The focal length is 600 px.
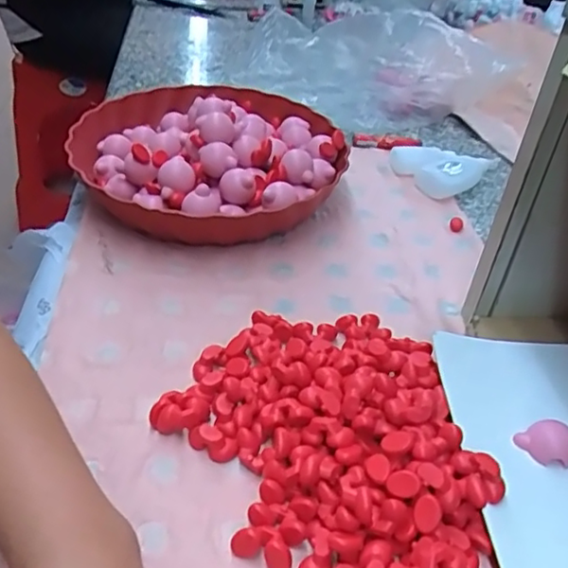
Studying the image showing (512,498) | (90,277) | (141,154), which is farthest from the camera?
(141,154)

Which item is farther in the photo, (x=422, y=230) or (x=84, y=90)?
(x=84, y=90)

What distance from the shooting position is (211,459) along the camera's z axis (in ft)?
1.13

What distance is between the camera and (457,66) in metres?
0.69

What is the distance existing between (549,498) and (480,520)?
1.69 inches

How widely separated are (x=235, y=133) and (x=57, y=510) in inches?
13.78

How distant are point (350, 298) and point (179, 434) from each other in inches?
6.88

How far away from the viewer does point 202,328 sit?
0.42 metres

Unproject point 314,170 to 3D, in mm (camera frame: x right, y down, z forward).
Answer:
(28, -102, 537)

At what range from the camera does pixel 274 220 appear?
46.7cm

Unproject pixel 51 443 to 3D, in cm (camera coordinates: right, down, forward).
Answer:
(-11.0, 7.6, 28.4)

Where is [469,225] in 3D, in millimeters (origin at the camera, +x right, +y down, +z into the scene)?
(170, -53, 549)

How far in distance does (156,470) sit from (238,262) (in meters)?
0.20

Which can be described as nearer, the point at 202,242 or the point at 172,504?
the point at 172,504

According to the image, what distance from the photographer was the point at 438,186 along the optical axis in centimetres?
59.1

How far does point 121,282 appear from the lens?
1.490 feet

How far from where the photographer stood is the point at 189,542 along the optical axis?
306 millimetres

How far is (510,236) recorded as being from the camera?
396 millimetres

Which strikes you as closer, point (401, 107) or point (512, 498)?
point (512, 498)

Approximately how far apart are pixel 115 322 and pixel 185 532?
0.16 m

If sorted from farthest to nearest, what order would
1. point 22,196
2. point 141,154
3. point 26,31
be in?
point 22,196 > point 26,31 > point 141,154

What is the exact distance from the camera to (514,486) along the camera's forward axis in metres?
0.32

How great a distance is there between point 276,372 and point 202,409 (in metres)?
0.05
